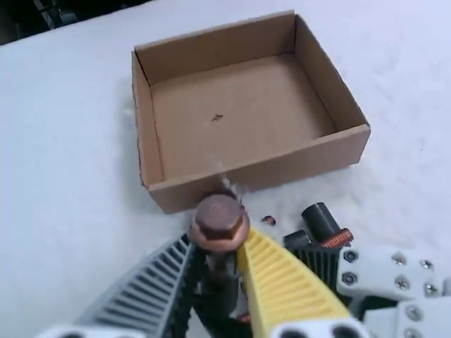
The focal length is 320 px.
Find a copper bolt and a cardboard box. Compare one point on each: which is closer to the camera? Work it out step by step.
Copper bolt: at (220, 227), depth ~ 10.6 cm
Cardboard box: at (244, 102), depth ~ 29.8 cm
Compare the depths: 10.6 < 29.8
Closer: copper bolt
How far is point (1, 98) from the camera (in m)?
0.330
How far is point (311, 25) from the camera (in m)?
0.353
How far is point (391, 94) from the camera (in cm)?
29.3
